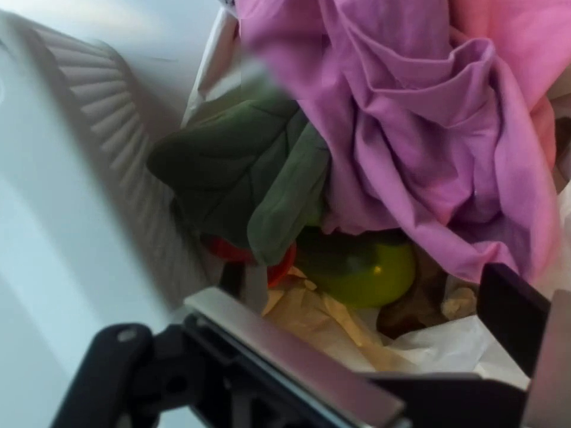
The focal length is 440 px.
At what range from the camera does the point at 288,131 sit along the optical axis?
0.647 feet

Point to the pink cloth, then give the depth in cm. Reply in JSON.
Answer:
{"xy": [423, 130], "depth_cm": 18.4}

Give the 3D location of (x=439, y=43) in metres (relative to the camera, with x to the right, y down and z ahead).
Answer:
(0.057, -0.063, 0.162)

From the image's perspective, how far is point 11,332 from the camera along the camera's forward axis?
0.442 ft

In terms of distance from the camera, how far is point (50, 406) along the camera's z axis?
0.145 meters

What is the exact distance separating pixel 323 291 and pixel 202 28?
0.601 ft

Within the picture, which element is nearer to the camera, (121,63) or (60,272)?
(60,272)

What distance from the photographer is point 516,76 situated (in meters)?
0.186

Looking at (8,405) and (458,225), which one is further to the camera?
(458,225)

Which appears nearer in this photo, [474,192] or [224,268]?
[224,268]

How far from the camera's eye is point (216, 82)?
249 millimetres

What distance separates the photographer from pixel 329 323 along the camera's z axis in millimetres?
280

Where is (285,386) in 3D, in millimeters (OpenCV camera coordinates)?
(0, 32, 81)

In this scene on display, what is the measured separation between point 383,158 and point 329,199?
3.7 cm

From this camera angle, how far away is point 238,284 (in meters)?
0.133

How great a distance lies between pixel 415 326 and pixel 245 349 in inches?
8.97

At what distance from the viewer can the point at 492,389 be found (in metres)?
0.091

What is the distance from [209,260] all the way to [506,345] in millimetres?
149
